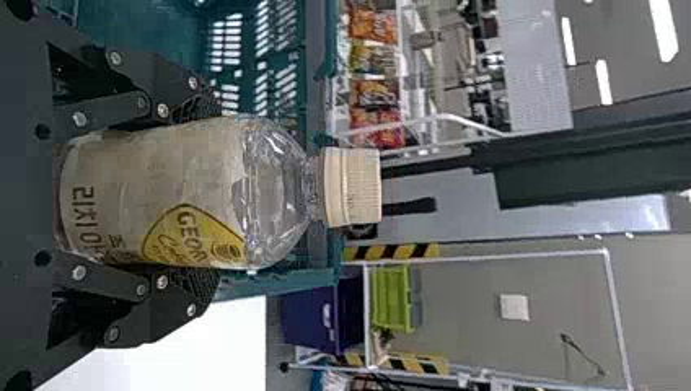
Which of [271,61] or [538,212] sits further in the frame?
[538,212]

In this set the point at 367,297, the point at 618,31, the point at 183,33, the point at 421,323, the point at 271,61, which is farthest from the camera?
the point at 618,31

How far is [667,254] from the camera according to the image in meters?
1.613

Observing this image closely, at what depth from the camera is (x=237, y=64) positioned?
20.76 inches

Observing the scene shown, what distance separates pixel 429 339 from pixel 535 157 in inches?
49.94

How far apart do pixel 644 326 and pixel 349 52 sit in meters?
1.836

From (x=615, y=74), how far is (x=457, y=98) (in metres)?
3.198

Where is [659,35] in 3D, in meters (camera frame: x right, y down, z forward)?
(3.064, -1.581, 3.494)

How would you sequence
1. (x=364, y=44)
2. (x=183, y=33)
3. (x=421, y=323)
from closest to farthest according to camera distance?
(x=183, y=33)
(x=364, y=44)
(x=421, y=323)

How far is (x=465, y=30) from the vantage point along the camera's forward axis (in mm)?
7752

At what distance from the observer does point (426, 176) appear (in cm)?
219.3

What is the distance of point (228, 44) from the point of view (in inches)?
21.49

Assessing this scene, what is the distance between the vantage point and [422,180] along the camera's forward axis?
219.8 cm

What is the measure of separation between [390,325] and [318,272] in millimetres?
1571

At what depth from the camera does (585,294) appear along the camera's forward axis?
1.723 meters

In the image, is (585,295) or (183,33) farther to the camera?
(585,295)

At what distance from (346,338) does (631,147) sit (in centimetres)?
147.0

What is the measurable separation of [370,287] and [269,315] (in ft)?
1.850

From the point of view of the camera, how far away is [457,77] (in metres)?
7.510

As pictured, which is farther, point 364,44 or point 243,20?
point 364,44

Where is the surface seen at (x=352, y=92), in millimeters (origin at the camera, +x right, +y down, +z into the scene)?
(9, -444, 1539)

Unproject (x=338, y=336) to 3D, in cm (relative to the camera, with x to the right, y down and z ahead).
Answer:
(-6.0, 67.5, 167.3)

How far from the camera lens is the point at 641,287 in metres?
1.633
